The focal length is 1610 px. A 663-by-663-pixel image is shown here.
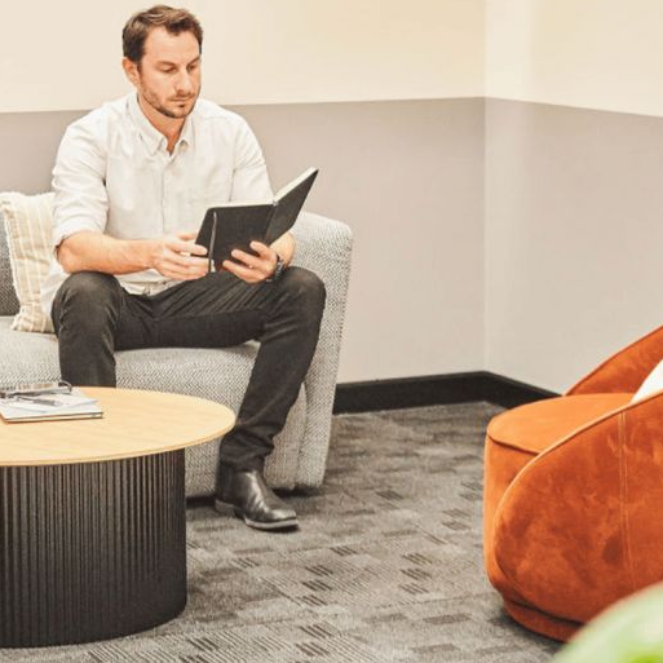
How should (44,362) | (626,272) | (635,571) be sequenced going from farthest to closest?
(626,272) > (44,362) > (635,571)

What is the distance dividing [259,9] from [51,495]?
2.45 metres

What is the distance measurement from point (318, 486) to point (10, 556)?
1.38m

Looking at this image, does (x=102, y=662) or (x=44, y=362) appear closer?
(x=102, y=662)

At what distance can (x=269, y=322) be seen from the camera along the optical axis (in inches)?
165

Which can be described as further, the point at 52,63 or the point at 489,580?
the point at 52,63

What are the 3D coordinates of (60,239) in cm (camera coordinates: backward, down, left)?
(-412, -24, 70)

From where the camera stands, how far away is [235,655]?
3124 millimetres

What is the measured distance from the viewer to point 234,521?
4129 millimetres

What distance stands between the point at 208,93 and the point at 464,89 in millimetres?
926

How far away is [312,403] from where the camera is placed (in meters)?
4.36

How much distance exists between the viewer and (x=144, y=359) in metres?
4.13

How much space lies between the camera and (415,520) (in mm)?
4114

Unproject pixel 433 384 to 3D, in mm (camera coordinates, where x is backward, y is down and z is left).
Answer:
(-5561, 182, -352)

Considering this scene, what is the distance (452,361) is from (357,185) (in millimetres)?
725

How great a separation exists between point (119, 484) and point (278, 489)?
1.24m

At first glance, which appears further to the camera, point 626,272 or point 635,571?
point 626,272

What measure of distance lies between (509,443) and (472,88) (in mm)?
2501

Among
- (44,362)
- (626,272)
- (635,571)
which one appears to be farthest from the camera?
(626,272)

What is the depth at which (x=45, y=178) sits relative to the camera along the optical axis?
4930mm

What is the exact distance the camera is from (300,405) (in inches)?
170

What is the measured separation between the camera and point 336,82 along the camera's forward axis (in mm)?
5293

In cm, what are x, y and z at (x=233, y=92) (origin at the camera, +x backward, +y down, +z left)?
(-515, -77, 32)
